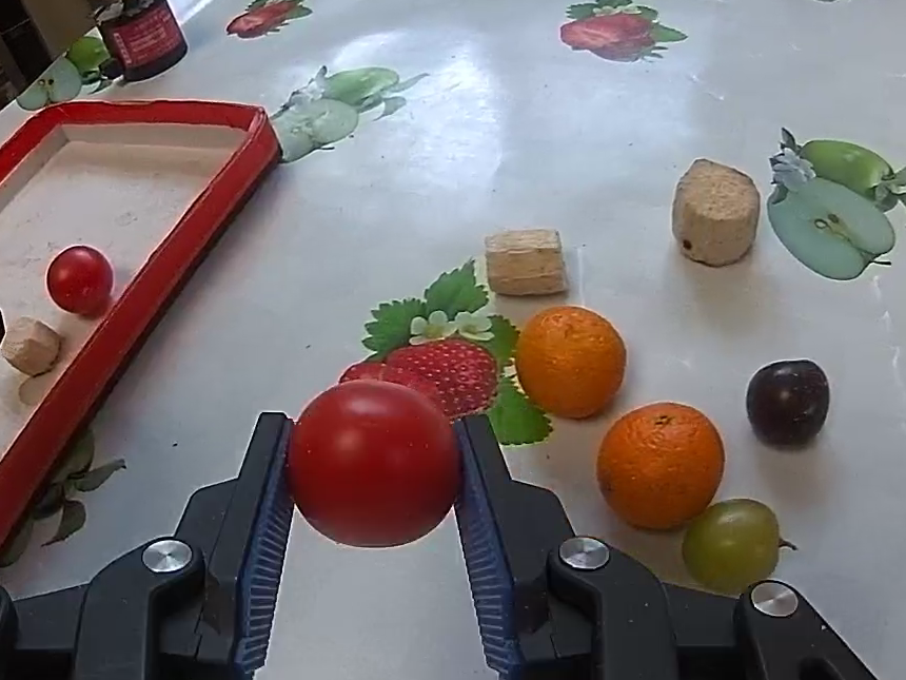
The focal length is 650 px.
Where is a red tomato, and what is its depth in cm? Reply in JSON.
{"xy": [374, 465], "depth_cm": 9.8}
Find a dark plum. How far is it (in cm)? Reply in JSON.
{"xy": [787, 402], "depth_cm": 15.8}
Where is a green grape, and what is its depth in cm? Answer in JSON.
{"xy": [732, 544], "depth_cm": 13.7}
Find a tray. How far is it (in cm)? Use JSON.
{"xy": [184, 226], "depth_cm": 26.9}
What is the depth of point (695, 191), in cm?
21.0
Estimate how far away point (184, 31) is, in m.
0.51
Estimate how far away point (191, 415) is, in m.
0.23
